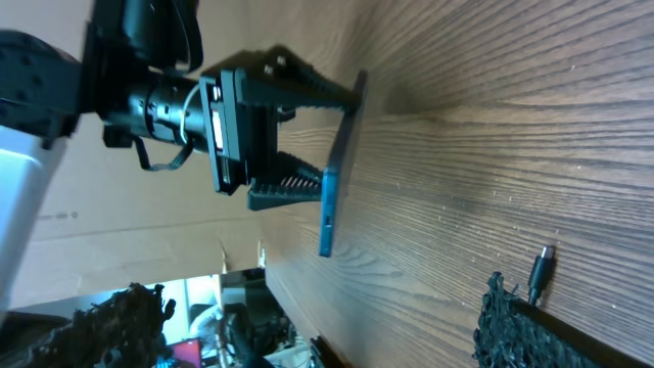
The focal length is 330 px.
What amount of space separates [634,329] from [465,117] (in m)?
0.162

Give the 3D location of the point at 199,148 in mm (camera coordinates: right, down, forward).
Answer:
(-97, -26, 257)

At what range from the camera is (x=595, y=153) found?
0.180 meters

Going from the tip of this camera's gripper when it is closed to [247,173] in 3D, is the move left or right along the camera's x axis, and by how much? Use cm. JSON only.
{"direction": "left", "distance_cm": 6.3}

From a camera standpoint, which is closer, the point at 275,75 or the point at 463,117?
the point at 275,75

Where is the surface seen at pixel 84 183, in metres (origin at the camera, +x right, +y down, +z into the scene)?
(-0.601, 0.002, 0.824)

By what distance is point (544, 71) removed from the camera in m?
0.201

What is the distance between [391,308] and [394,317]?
10mm

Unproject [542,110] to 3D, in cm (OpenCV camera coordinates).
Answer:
(13.5, -4.4, 20.4)

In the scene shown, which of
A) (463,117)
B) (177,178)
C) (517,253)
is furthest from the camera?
(177,178)

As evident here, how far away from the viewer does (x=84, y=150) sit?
808 mm

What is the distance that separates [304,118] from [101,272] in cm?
74.7

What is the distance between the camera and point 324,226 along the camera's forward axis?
198 mm

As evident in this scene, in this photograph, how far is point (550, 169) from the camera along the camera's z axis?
0.203 metres

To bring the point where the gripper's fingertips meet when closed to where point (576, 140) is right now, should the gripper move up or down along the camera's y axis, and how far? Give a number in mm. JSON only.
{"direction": "up", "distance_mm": 59}

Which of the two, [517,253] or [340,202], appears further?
[517,253]

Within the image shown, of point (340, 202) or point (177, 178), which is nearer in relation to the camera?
point (340, 202)

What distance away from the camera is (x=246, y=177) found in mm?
277

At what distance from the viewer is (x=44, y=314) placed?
1.077 feet

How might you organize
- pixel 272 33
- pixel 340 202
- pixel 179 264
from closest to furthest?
pixel 340 202, pixel 272 33, pixel 179 264

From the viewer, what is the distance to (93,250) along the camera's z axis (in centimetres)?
87.2

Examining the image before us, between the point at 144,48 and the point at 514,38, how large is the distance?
10.34 inches

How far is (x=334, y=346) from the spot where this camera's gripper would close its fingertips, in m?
0.489

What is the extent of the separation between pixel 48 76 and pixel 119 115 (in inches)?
1.88

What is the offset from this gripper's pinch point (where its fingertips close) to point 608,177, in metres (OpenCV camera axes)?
(0.152, -0.038, 0.081)

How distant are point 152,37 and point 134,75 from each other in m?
0.033

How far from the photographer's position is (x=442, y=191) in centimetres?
28.6
